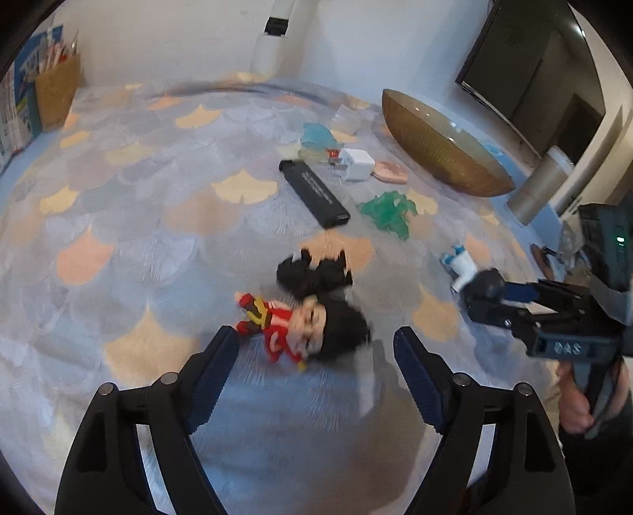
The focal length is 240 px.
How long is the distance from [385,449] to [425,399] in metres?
0.064

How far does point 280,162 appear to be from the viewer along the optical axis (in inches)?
8.20

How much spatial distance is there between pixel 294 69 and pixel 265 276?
0.410 metres

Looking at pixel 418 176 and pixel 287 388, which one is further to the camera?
pixel 418 176

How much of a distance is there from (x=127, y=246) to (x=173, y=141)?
138mm

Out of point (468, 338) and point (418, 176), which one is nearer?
point (468, 338)

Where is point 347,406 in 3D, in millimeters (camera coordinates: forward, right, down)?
(115, 18, 77)

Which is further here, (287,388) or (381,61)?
(381,61)

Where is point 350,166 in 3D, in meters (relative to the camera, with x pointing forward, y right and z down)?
(0.221, 0.036, -0.095)

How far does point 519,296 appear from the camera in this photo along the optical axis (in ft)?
0.567

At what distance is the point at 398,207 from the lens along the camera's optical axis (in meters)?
0.205

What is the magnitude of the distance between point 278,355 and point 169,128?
0.269 metres

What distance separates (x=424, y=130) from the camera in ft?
0.781

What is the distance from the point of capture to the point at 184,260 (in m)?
0.136

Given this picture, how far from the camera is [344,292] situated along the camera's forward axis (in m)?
0.157

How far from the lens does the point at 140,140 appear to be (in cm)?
19.0

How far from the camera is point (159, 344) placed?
4.10 inches
